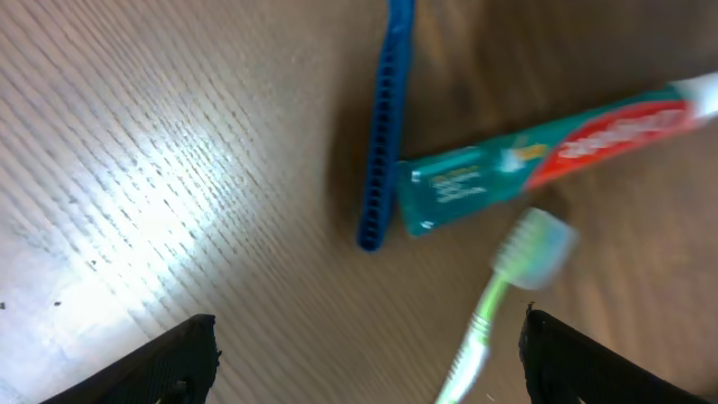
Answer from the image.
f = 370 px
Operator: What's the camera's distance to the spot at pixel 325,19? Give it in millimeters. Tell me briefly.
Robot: 143 mm.
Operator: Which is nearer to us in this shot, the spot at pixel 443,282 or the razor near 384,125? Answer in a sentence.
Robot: The razor near 384,125 is closest.
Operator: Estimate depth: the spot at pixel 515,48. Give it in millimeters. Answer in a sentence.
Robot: I'd say 152 mm.
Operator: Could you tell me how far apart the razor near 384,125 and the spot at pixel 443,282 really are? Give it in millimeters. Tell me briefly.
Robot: Best guess: 85 mm.
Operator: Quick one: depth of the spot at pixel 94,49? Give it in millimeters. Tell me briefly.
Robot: Looks like 139 mm.
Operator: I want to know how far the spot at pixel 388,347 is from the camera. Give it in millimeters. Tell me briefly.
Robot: Maybe 192 mm.
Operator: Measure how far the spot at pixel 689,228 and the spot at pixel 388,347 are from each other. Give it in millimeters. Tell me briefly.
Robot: Roughly 167 mm.
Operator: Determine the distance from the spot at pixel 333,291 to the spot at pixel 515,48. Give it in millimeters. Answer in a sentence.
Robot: That's roughly 136 mm.
